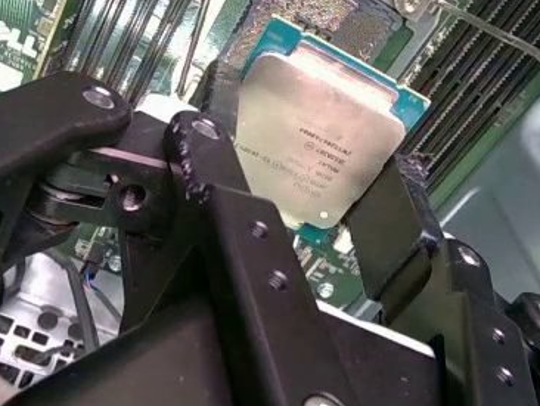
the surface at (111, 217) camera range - 10.4 cm
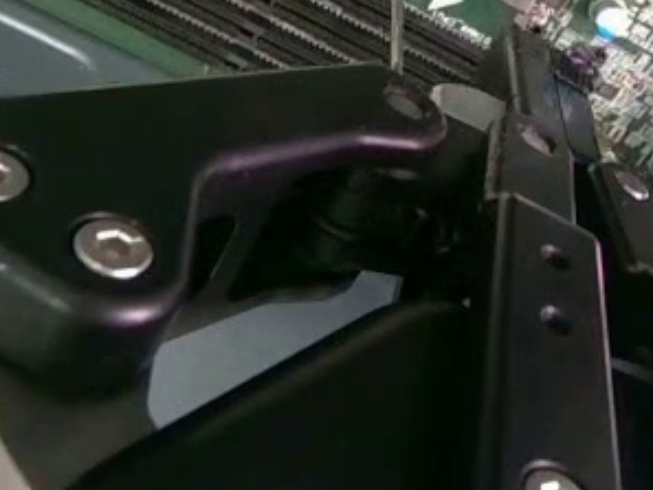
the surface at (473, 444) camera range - 6.8 cm
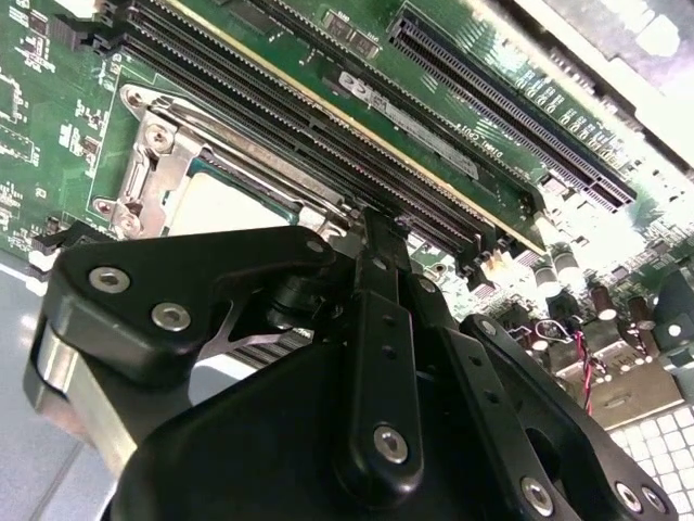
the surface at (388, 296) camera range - 10.6 cm
